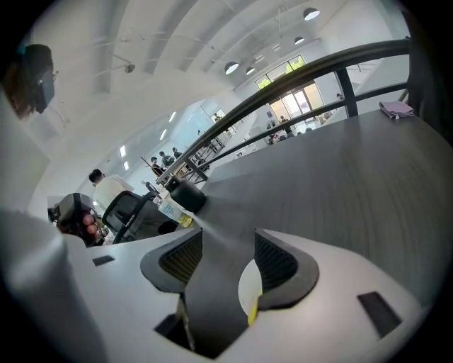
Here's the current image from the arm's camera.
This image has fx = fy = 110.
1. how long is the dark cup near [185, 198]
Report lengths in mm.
226 mm
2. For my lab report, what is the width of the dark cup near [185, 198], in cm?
13.4 cm
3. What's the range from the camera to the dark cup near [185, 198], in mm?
537 mm
